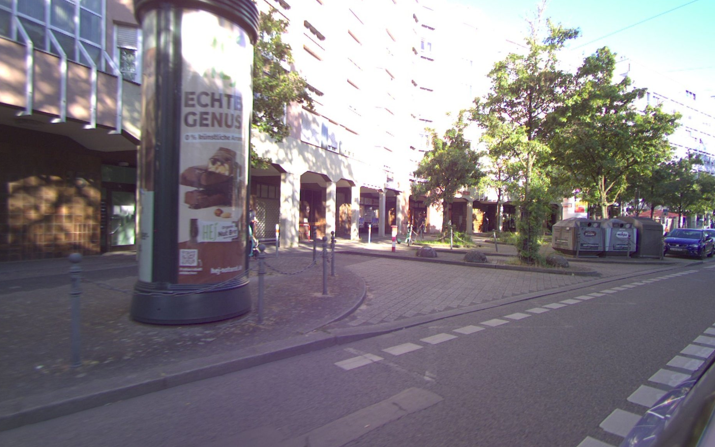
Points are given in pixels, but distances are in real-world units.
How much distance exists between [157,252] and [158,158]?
3.83ft

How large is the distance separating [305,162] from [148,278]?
13.2 m

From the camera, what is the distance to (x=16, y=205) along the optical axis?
32.2ft

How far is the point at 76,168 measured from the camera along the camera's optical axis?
11.1 metres

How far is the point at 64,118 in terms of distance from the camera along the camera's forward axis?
8.50m

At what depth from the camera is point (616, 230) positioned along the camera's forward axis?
16.7m

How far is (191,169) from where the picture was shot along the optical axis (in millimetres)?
4943

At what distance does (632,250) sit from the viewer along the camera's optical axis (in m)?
16.4

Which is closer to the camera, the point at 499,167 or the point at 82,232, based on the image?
the point at 82,232

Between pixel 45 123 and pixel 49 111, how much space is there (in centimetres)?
158

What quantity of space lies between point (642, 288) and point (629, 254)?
9270mm

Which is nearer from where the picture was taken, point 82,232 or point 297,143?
point 82,232

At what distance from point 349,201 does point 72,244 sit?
18525 mm

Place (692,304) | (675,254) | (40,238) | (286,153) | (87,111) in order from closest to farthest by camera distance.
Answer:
(692,304) < (87,111) < (40,238) < (286,153) < (675,254)

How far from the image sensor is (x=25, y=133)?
997 centimetres

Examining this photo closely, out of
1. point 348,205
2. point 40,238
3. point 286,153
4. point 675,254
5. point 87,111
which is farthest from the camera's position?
point 348,205

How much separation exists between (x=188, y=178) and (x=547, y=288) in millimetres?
8081

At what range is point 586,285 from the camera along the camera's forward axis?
385 inches

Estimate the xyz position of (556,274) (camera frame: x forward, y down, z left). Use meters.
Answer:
(11.37, 1.42, -5.79)

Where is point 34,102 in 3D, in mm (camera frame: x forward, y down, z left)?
(8062, -2484, 6895)

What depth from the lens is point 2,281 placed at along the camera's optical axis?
7.13 meters

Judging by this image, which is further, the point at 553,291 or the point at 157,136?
the point at 553,291

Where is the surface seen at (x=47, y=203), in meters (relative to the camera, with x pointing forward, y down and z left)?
(10.46, -0.52, 8.56)
